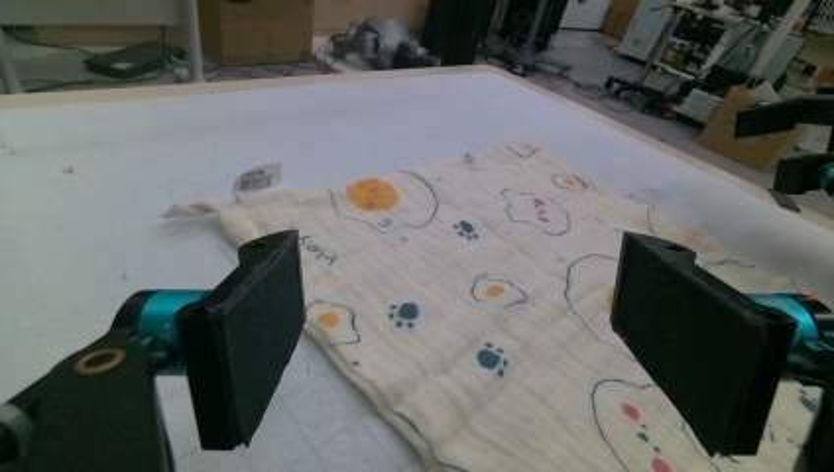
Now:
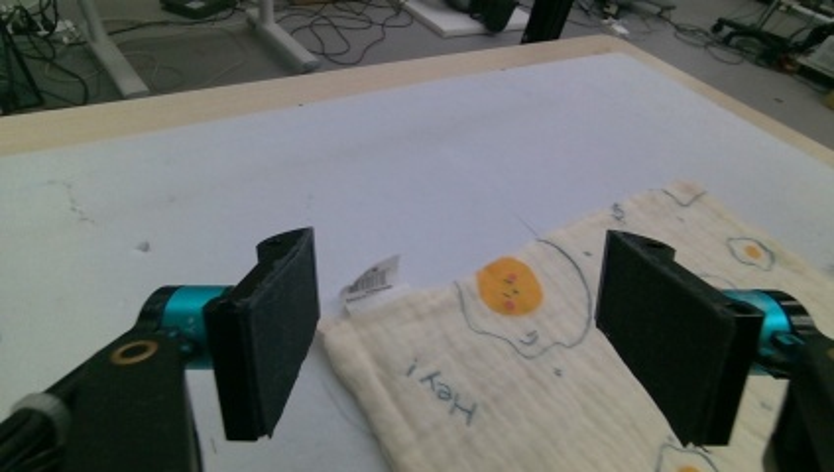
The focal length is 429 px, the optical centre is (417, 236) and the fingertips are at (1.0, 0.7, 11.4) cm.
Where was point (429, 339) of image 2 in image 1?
[304, 218]
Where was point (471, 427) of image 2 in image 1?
[331, 266]
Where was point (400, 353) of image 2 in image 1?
[278, 221]
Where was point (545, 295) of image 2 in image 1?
[401, 200]
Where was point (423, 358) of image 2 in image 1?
[297, 227]
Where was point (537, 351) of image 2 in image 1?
[390, 228]
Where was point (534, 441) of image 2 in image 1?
[379, 273]
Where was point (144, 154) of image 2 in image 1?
[71, 118]
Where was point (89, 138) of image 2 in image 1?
[19, 108]
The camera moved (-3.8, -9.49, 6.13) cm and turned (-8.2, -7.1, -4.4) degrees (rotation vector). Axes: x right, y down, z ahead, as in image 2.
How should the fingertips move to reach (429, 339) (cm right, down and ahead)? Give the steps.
Same point in image 1: (304, 218)
Lens distortion: small
Without the rotation = (304, 218) rotated by (8.2, 7.1, 4.4) degrees = (362, 150)
Disparity in y = 150 - 339 = -189 px
Pixels from centre = 150 - 236 = -86 px
Depth = (focal length * move down - pixels from centre * move ahead) / disparity = (429 * (-9.49) - (-86) * 6.13) / (-189) = (-4071.21 - (-527.18)) / (-189) = -3544.03 / (-189) = 18.8 cm
Right of the camera = (x - centre x) * depth / focal length = (429 - 417) * 18.8 / 429 = 0.5 cm
Down from the camera = (y - centre y) * depth / focal length = (339 - 236) * 18.8 / 429 = 4.5 cm
From the fingertips = (right, down, depth) - fingertips = (0.5, 4.5, 18.8) - (1.0, 0.7, 11.4) = (-0.5, 3.8, 7.4) cm
Between the fingers? no
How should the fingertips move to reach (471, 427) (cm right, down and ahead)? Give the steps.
Same point in image 1: (331, 266)
Lens distortion: small
Without the rotation = (331, 266) rotated by (8.2, 7.1, 4.4) degrees = (386, 200)
Disparity in y = 200 - 427 = -227 px
Pixels from centre = 200 - 236 = -36 px
Depth = (focal length * move down - pixels from centre * move ahead) / disparity = (429 * (-9.49) - (-36) * 6.13) / (-227) = (-4071.21 - (-220.68)) / (-227) = -3850.53 / (-227) = 17.0 cm
Right of the camera = (x - centre x) * depth / focal length = (471 - 417) * 17.0 / 429 = 2.1 cm
Down from the camera = (y - centre y) * depth / focal length = (427 - 236) * 17.0 / 429 = 7.6 cm
From the fingertips = (right, down, depth) - fingertips = (2.1, 7.6, 17.0) - (1.0, 0.7, 11.4) = (1.1, 6.9, 5.6) cm
Between the fingers? no
